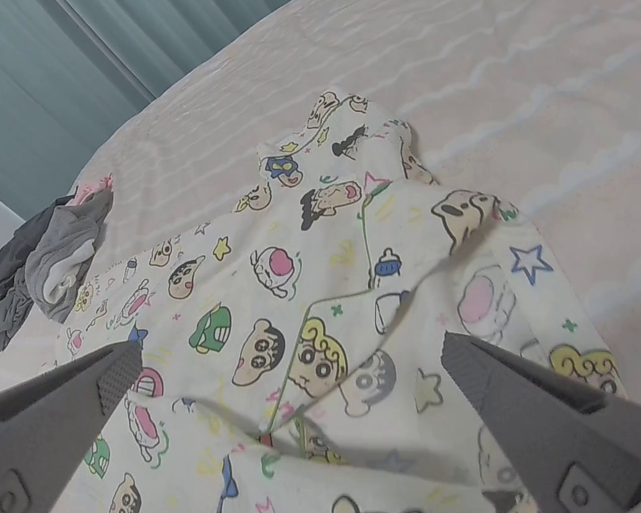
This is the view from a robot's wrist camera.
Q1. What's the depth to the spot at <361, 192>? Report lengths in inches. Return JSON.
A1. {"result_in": 10.5}

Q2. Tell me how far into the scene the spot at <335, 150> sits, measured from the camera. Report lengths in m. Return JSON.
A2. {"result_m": 0.309}

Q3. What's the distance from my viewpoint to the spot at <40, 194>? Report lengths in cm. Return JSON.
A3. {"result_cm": 174.4}

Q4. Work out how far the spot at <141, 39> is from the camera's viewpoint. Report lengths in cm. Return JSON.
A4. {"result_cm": 115.2}

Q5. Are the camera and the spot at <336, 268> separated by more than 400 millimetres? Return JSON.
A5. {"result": false}

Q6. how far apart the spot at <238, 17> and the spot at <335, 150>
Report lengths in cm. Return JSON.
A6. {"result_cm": 135.9}

